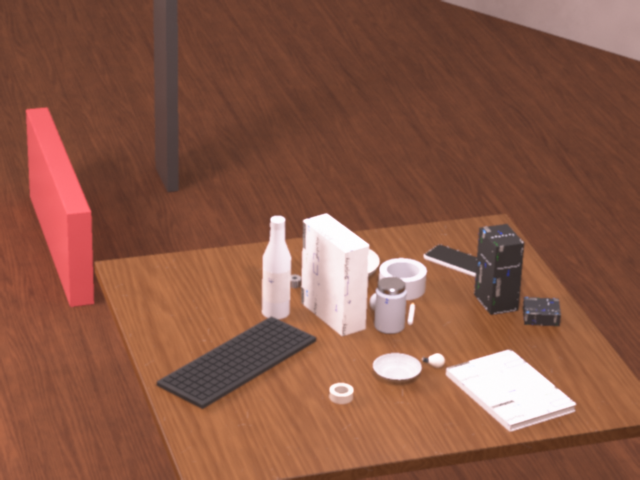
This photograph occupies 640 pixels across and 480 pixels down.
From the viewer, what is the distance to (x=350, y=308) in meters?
4.282

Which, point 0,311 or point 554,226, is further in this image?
point 554,226

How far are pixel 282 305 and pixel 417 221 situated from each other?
192.9 cm

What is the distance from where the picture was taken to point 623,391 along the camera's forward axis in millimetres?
4144

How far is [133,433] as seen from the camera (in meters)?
5.155

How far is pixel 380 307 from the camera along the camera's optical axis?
14.076 ft

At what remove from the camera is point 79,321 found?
18.499 ft

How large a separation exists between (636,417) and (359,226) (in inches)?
87.70

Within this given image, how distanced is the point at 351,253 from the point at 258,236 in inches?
75.32

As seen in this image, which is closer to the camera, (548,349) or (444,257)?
(548,349)

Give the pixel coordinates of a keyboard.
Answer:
(236, 362)

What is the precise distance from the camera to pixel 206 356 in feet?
13.730

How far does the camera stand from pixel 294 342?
424.4 cm

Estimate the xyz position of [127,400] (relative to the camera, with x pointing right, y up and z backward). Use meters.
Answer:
(-0.511, -0.426, -5.290)

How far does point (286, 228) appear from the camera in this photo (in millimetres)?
6161

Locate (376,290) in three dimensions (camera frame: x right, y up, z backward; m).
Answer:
(0.122, -0.109, -4.297)

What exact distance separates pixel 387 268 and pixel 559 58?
3085 millimetres

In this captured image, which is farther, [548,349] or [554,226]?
[554,226]
